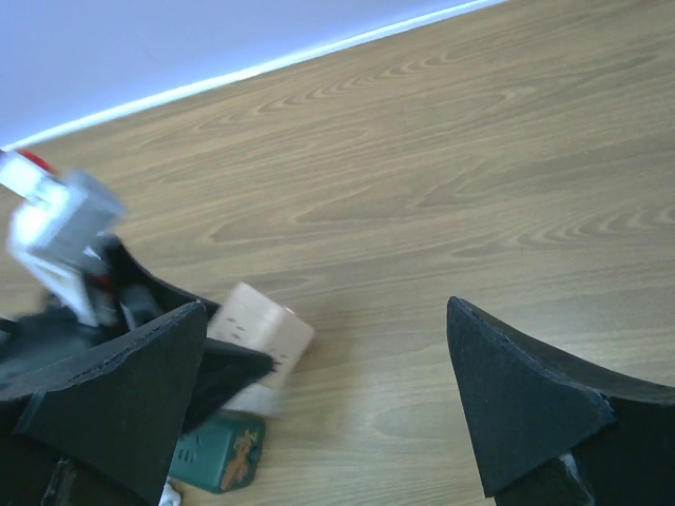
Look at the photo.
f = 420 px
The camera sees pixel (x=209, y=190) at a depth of 51.5 centimeters.
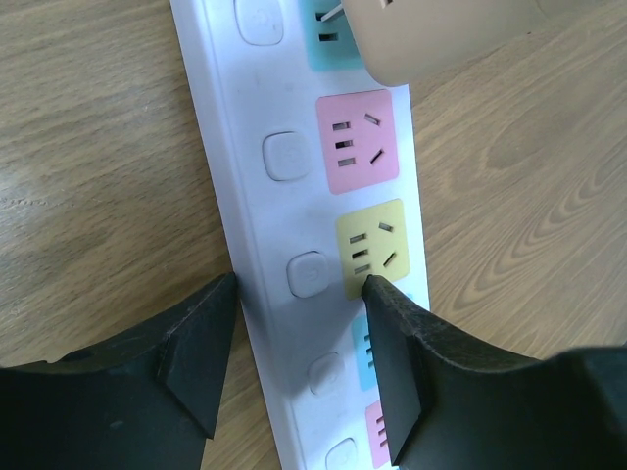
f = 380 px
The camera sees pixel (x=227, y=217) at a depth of 13.4 centimeters.
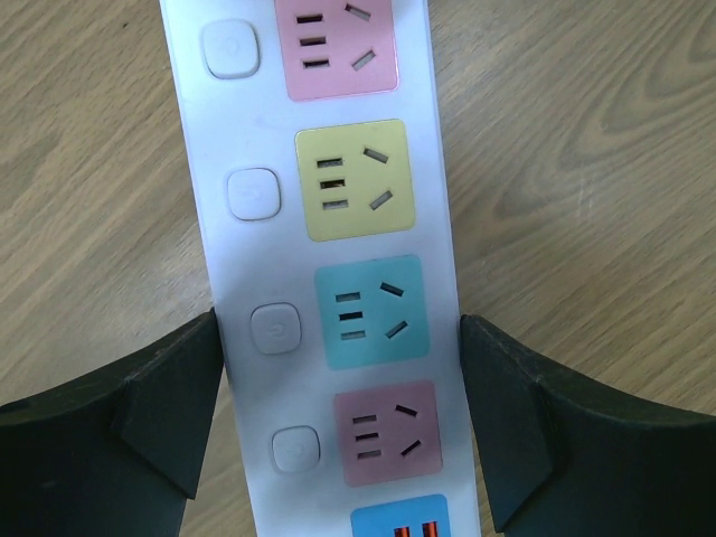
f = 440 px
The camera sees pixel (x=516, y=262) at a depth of 17.0 centimeters.
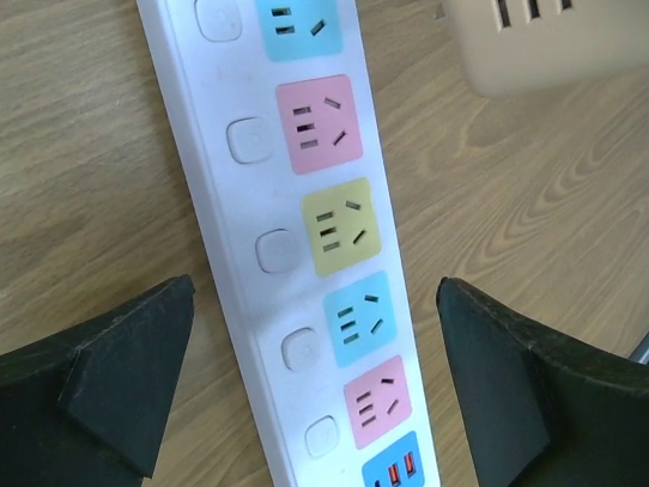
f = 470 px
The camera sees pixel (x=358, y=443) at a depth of 20.8 centimeters.
